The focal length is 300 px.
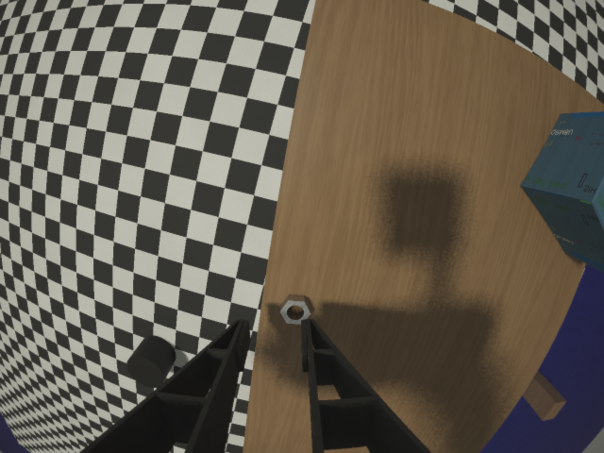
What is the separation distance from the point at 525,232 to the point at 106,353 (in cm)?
26.8

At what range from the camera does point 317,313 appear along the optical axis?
0.15 meters

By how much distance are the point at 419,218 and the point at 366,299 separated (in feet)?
0.16

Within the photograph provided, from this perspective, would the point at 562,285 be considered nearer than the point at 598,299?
Yes

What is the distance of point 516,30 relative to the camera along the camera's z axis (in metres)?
0.11

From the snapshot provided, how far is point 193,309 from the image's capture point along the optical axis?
0.475 feet

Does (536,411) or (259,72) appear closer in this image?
(259,72)

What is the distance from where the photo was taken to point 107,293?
143mm

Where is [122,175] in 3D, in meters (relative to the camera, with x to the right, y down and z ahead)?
(-0.089, -0.025, 0.127)

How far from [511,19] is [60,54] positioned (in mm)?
253

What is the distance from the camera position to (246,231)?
135 millimetres

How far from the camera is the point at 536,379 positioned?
1143mm

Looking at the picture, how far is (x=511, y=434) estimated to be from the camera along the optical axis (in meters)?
1.43

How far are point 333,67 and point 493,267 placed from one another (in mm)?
133

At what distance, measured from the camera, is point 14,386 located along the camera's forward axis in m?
0.17

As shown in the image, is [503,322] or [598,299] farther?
[598,299]

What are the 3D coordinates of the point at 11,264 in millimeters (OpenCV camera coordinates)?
(-204, 27, 138)

